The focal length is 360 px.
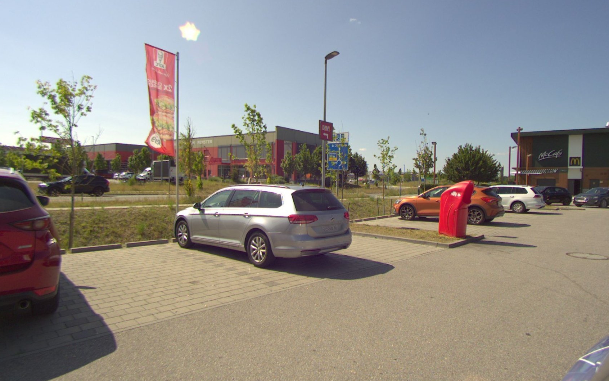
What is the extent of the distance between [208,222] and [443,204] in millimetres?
6232

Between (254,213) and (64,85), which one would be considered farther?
(64,85)

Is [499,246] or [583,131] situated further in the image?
[583,131]

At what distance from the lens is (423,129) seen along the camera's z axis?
31127 millimetres

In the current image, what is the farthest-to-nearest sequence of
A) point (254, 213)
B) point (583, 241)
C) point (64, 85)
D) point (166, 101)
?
point (166, 101), point (64, 85), point (583, 241), point (254, 213)

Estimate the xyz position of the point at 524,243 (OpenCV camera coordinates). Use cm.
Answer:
(557, 128, 907)

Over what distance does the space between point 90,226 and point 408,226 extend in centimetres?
1212

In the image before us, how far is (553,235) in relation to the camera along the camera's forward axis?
410 inches

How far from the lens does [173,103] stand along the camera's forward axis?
1431 cm

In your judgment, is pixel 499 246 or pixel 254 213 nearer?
pixel 254 213

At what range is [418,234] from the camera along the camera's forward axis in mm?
9941

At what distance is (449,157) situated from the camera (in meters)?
47.5

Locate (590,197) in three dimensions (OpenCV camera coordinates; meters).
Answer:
(20.11, 0.48, 25.20)

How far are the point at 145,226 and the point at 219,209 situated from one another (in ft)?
29.0

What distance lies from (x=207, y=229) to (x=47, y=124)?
272 inches

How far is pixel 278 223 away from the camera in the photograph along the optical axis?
6142 mm

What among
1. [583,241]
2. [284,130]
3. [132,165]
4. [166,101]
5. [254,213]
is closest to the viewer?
[254,213]

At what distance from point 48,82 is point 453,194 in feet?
40.0

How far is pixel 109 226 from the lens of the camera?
14.3 metres

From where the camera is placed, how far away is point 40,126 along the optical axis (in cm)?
1061

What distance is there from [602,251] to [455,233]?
3.11m

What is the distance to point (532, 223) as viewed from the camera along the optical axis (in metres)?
13.9

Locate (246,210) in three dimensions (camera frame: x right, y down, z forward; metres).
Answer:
(-1.09, 0.36, 6.72)
